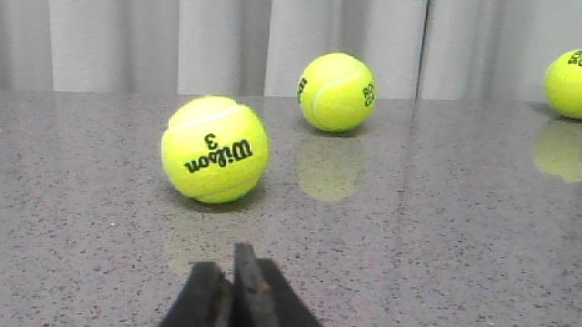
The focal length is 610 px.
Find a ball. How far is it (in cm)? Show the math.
Position in the image: (214, 142)
Opposite edges: (161, 149), (267, 149)
Apparent size = 267 - 161 = 106 px
Physical size ≈ 6.6 cm
Distance = focal length · physical size / apparent size = 610 · 6.6 / 106 = 38.0 cm
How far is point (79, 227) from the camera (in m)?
0.365
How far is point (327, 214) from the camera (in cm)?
38.3
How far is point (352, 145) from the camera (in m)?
0.507
